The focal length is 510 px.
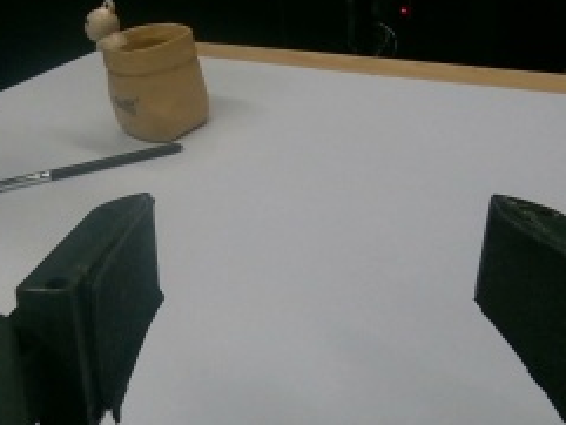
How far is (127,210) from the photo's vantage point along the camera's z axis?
9.2cm

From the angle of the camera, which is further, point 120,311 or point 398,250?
point 398,250

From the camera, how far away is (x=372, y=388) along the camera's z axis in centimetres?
20.1

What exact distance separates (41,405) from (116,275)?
2.1 cm

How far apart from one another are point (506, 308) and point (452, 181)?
0.756ft

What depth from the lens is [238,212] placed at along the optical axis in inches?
12.39

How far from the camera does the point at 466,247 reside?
26.3 centimetres

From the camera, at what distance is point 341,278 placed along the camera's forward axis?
0.256 m

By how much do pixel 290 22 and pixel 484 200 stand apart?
4.678 ft

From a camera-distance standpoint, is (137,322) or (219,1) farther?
(219,1)

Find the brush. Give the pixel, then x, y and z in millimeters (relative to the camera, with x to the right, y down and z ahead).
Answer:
[83, 170], at (-152, -32, 385)

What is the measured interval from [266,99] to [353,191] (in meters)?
0.173

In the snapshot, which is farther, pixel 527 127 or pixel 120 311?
pixel 527 127

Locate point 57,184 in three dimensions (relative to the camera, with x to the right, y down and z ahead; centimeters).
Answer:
(-16.7, -2.1, 37.5)

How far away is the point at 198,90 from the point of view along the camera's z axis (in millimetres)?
412

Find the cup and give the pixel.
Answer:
(156,81)

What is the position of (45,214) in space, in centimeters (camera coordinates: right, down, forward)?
(-16.0, 0.2, 34.1)

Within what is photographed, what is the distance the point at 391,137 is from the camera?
371mm

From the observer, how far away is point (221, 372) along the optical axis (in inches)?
8.55
